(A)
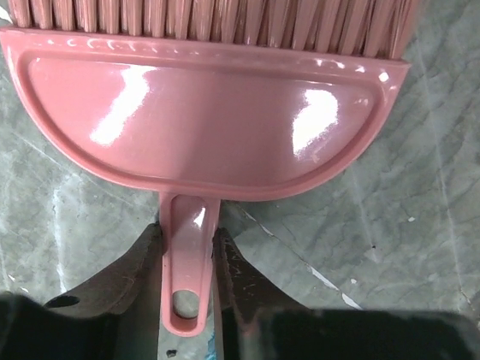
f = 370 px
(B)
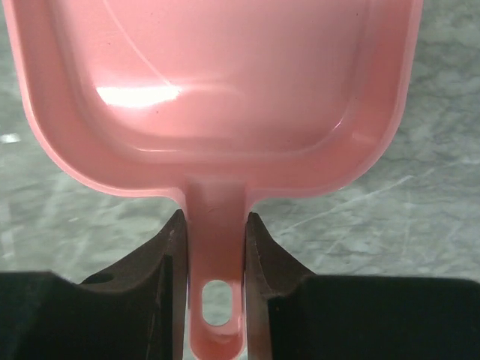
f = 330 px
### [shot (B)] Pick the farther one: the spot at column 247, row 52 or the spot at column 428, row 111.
the spot at column 428, row 111

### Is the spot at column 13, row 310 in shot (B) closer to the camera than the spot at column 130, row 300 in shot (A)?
yes

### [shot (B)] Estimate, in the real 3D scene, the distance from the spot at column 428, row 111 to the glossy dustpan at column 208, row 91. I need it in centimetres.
13.7 centimeters

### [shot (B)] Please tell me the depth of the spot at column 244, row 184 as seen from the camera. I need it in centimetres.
13.3 centimeters

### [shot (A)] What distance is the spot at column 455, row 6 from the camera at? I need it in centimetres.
11.0 centimeters

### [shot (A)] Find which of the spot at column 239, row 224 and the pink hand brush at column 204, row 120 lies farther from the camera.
the spot at column 239, row 224

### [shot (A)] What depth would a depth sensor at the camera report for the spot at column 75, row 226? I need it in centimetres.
15.2 centimeters

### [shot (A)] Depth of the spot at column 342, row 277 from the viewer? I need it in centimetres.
16.0 centimeters

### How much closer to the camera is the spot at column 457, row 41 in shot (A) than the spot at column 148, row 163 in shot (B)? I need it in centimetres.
3.0 centimeters

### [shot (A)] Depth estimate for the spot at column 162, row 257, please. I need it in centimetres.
10.5 centimeters

